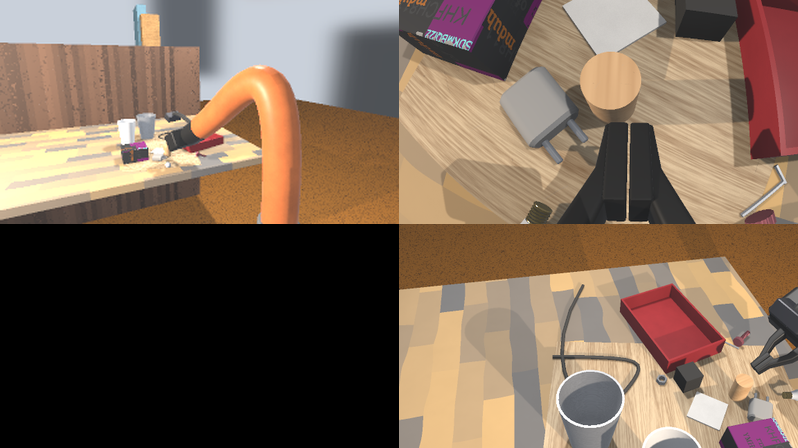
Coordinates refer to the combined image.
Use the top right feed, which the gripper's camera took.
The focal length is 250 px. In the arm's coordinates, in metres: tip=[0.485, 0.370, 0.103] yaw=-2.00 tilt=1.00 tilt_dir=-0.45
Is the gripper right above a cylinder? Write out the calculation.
Cylinder: at (611, 86)
Where the gripper would land, going straight down: (626, 146)
Offset right in the picture ≈ -0.009 m
Offset up in the picture ≈ 0.024 m
Picture right, in the arm's axes = (cos(yaw), sin(yaw)) = (cos(-2.00), sin(-2.00)) = (-0.416, -0.909)
Picture up, in the arm's axes = (-sin(yaw), cos(yaw)) = (0.909, -0.416)
Move = offset right × picture right + offset up × picture up = -0.009 × (-0.416, -0.909) + 0.024 × (0.909, -0.416) = (0.026, -0.002) m
Target = tip + move = (0.485, 0.370) + (0.026, -0.002) = (0.511, 0.368) m
Length of the move = √(0.026² + (-0.002)²) = 0.026 m
Lined up (within 0.02 m)? 0.026 ≥ 0.02, so no
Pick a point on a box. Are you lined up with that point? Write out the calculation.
Box: at (470, 6)
Where the gripper would land, going straight down: (626, 146)
Offset right in the picture ≈ -0.090 m
Offset up in the picture ≈ 0.065 m
Picture right, in the arm's axes = (cos(yaw), sin(yaw)) = (cos(-2.00), sin(-2.00)) = (-0.416, -0.909)
Picture up, in the arm's axes = (-sin(yaw), cos(yaw)) = (0.909, -0.416)
Move = offset right × picture right + offset up × picture up = -0.090 × (-0.416, -0.909) + 0.065 × (0.909, -0.416) = (0.097, 0.055) m
Target = tip + move = (0.485, 0.370) + (0.097, 0.055) = (0.582, 0.425) m
Length of the move = √(0.097² + 0.055²) = 0.112 m
Lined up (within 0.02 m)? 0.112 ≥ 0.02, so no
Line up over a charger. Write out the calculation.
Charger: at (540, 110)
Where the gripper would land, going straight down: (626, 146)
Offset right in the picture ≈ -0.048 m
Offset up in the picture ≈ 0.016 m
Picture right, in the arm's axes = (cos(yaw), sin(yaw)) = (cos(-2.00), sin(-2.00)) = (-0.416, -0.909)
Picture up, in the arm's axes = (-sin(yaw), cos(yaw)) = (0.909, -0.416)
Move = offset right × picture right + offset up × picture up = -0.048 × (-0.416, -0.909) + 0.016 × (0.909, -0.416) = (0.035, 0.037) m
Target = tip + move = (0.485, 0.370) + (0.035, 0.037) = (0.520, 0.407) m
Length of the move = √(0.035² + 0.037²) = 0.051 m
Already lined up (within 0.02 m)? 0.051 ≥ 0.02, so no
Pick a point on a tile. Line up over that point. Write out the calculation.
Tile: at (613, 16)
Where the gripper would land, going straight down: (626, 146)
Offset right in the picture ≈ -0.011 m
Offset up in the picture ≈ 0.089 m
Picture right, in the arm's axes = (cos(yaw), sin(yaw)) = (cos(-2.00), sin(-2.00)) = (-0.416, -0.909)
Picture up, in the arm's axes = (-sin(yaw), cos(yaw)) = (0.909, -0.416)
Move = offset right × picture right + offset up × picture up = -0.011 × (-0.416, -0.909) + 0.089 × (0.909, -0.416) = (0.085, -0.027) m
Target = tip + move = (0.485, 0.370) + (0.085, -0.027) = (0.570, 0.343) m
Length of the move = √(0.085² + (-0.027)²) = 0.089 m
Already lined up (within 0.02 m)? 0.089 ≥ 0.02, so no
